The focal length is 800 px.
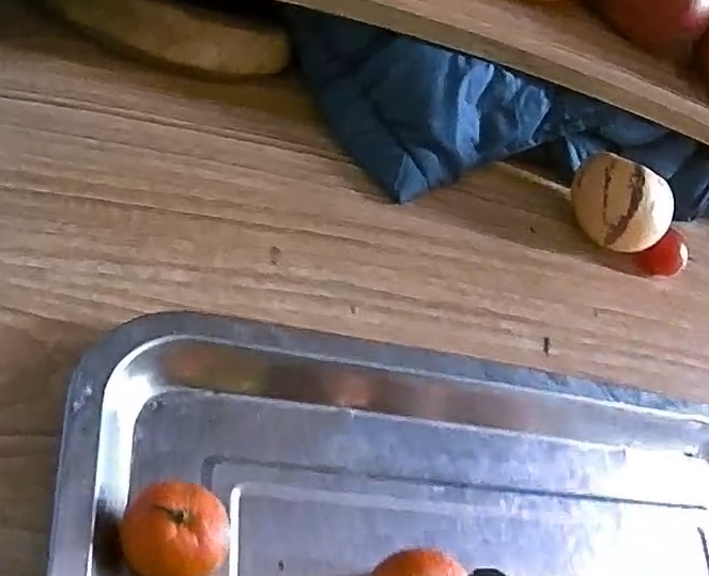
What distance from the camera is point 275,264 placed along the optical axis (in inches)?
11.54

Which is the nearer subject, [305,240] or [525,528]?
[525,528]

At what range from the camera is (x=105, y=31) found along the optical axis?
0.322m

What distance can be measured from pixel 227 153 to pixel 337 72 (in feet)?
0.210

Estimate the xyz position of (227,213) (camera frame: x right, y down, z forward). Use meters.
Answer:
(-0.048, -0.029, 0.300)

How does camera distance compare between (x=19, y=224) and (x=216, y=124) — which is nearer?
(x=19, y=224)

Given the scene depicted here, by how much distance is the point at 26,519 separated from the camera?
0.662 ft

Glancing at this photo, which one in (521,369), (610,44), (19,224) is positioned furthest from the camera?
(610,44)

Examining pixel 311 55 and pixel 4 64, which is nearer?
pixel 4 64

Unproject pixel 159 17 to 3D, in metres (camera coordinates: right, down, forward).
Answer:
(-0.079, -0.118, 0.320)

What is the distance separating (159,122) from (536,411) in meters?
0.188

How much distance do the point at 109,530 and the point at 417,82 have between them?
0.222 metres

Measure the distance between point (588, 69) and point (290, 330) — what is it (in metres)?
0.197

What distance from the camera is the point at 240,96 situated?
1.132ft

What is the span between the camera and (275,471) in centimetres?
24.1

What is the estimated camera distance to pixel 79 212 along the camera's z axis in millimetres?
275

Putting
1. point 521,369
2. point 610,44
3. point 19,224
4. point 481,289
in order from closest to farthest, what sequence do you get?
point 19,224
point 521,369
point 481,289
point 610,44

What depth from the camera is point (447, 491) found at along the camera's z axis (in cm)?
26.1

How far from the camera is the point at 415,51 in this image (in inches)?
12.99

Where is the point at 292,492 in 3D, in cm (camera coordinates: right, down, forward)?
(-1.9, 6.3, 23.9)

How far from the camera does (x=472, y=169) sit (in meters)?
0.367

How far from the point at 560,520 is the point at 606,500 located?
0.026 metres

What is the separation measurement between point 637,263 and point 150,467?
267mm
